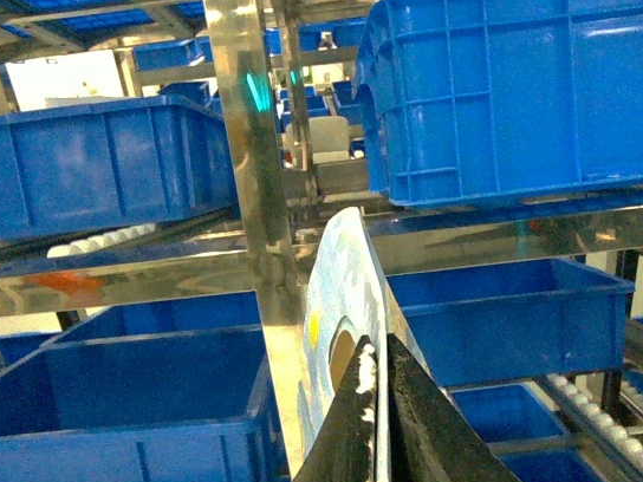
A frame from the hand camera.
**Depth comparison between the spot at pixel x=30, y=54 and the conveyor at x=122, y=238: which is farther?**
the spot at pixel x=30, y=54

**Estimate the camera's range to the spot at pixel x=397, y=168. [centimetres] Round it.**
~40 centimetres

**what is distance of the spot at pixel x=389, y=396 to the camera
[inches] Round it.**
~3 inches

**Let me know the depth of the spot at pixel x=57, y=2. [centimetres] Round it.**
~84 centimetres

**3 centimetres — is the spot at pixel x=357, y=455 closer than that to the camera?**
nope

